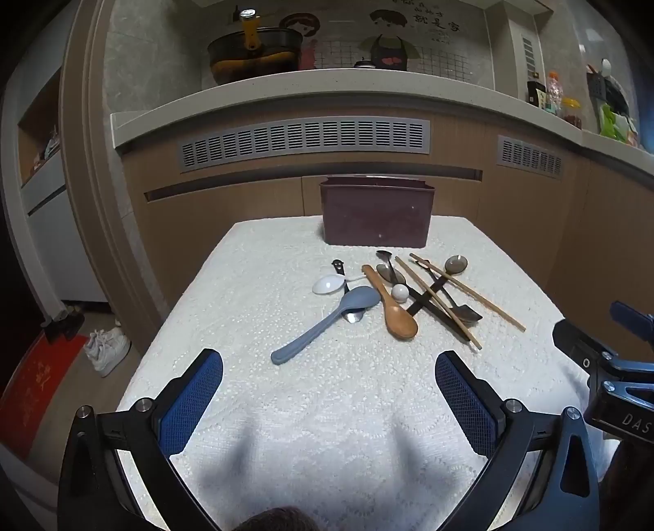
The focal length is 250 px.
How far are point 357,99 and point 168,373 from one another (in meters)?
0.57

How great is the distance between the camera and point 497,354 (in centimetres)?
21.0

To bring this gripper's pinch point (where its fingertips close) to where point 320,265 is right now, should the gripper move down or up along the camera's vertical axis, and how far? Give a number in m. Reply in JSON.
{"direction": "up", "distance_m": 0.050}

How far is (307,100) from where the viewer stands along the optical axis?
0.43 meters

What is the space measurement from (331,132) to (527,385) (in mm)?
544

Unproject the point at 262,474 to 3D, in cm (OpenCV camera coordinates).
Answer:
(-4.7, 14.2, 13.4)

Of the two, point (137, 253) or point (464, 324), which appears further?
point (137, 253)

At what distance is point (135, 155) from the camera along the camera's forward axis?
1.529 feet

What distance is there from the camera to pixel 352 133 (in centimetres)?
47.3

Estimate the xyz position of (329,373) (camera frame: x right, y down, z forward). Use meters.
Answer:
(0.001, 0.088, 0.216)

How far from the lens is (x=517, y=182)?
0.50 metres

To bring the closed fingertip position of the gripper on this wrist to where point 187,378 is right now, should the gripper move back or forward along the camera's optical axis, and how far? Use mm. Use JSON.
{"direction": "back", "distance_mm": 51}

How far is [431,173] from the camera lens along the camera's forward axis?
520mm

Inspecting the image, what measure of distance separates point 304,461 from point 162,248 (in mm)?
697

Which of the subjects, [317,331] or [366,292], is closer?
[317,331]

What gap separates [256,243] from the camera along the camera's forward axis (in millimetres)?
451

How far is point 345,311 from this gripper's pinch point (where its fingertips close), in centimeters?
15.4

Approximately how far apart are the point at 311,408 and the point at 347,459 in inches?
2.10

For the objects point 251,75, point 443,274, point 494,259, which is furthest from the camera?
point 251,75

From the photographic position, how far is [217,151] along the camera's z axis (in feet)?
1.60

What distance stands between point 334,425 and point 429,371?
0.330ft

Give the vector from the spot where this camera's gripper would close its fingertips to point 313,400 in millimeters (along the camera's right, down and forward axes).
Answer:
(-12, 69, 61)

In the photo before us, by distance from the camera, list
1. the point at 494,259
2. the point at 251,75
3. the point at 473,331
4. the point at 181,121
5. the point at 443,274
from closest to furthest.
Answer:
1. the point at 473,331
2. the point at 443,274
3. the point at 494,259
4. the point at 181,121
5. the point at 251,75

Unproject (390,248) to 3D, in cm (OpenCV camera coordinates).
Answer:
(10.6, -4.6, 41.6)

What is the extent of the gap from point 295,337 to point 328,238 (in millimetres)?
218

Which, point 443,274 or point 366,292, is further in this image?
point 443,274

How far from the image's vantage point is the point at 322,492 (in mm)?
123
